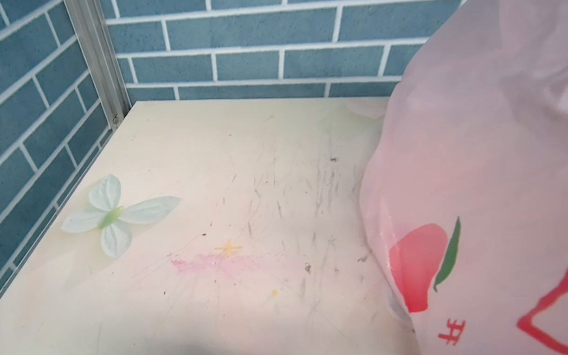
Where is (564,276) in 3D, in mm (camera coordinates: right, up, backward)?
(92, -33, -128)

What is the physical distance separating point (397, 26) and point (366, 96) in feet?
0.26

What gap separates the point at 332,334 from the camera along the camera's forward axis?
0.21m

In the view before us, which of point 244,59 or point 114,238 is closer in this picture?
point 114,238

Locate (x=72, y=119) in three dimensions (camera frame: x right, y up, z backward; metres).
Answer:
(-0.284, 0.076, -0.382)

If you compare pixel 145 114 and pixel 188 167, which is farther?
pixel 145 114

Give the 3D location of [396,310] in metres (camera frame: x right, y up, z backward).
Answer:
(0.075, -0.088, -0.232)

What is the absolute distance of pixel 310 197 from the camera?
12.38 inches

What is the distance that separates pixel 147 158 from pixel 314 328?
0.853 ft

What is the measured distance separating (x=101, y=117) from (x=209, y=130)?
0.19 metres

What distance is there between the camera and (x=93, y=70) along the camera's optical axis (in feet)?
1.39

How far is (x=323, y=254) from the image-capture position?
0.867 feet

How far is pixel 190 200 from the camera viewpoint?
30.5 cm

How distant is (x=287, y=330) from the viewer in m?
0.21

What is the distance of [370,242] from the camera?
0.867 ft

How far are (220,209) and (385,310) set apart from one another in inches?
6.26

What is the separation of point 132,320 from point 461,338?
0.20 m

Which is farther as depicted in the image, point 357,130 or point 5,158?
point 357,130

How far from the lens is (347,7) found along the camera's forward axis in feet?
1.38

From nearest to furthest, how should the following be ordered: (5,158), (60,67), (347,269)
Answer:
(347,269) < (5,158) < (60,67)

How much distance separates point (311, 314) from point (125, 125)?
340 millimetres

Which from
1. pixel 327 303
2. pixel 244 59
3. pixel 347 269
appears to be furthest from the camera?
pixel 244 59

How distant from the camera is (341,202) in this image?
312 mm
